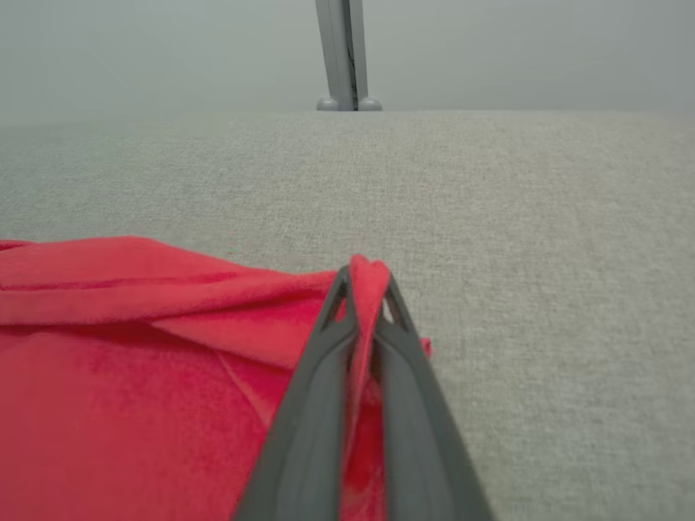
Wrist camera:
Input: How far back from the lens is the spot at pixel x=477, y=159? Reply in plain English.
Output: The depth is 231 millimeters.
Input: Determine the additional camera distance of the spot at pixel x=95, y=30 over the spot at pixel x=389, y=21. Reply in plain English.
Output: The gap is 92 millimeters.
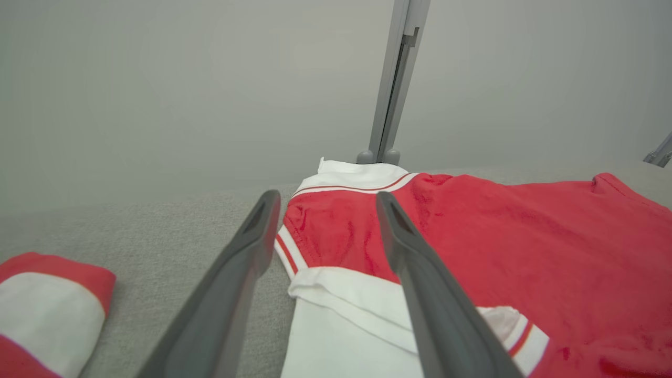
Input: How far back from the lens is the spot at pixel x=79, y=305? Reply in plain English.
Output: The depth is 141 millimeters.
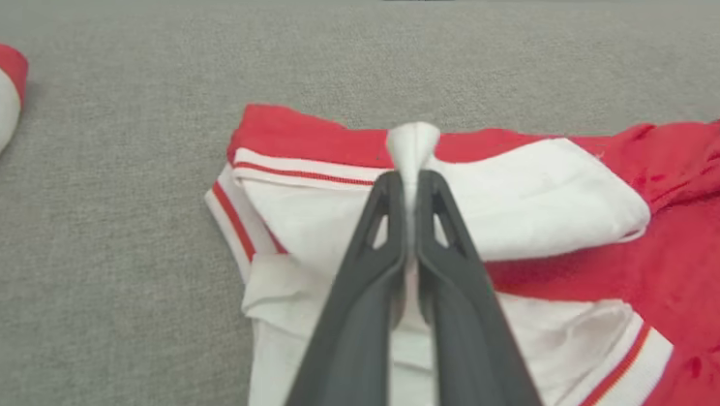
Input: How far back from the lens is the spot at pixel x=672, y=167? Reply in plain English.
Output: The depth is 220 millimeters.
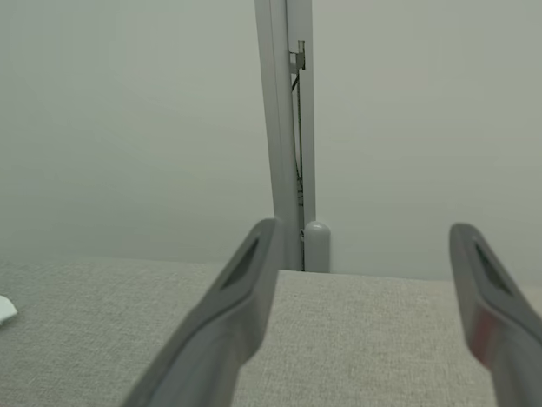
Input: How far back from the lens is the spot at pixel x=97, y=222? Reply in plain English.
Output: The depth is 763 millimeters.
